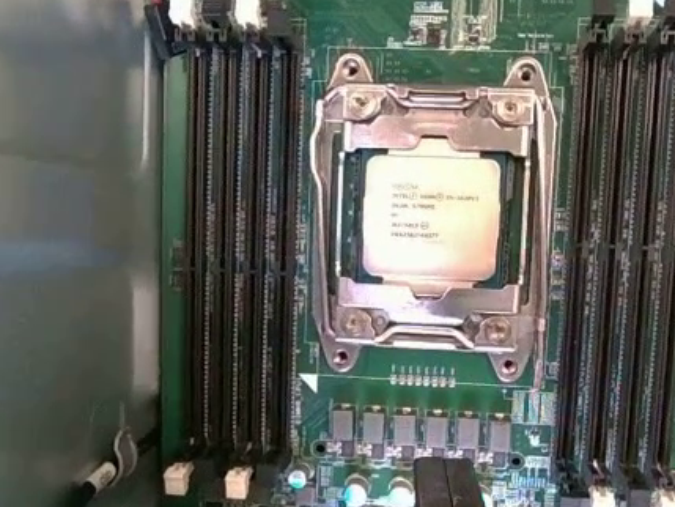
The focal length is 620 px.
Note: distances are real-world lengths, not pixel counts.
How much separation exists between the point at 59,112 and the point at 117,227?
0.133 feet

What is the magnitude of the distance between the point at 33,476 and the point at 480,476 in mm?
132

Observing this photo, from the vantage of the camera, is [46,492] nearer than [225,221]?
Yes

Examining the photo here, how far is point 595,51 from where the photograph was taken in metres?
0.187

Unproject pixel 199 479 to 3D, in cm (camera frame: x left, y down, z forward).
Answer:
(4.5, 7.3, 19.9)

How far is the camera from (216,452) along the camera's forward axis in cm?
20.4

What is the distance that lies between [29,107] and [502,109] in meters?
0.129

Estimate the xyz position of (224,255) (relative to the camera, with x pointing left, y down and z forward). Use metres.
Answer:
(0.037, 0.001, 0.211)

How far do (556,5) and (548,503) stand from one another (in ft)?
0.527

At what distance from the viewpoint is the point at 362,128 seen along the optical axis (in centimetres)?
19.9

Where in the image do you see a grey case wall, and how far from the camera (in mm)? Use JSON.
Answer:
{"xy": [18, 236], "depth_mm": 153}

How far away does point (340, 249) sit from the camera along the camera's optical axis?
0.658 feet

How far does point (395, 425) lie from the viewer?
199mm

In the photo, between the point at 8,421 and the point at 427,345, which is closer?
the point at 8,421

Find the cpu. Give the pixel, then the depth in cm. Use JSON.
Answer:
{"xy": [433, 216], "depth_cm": 19.4}

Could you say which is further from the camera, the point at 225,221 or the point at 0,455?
the point at 225,221

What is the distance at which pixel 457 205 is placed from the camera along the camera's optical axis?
0.631 feet

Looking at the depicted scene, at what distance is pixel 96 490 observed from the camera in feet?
0.605

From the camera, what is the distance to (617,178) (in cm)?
18.8
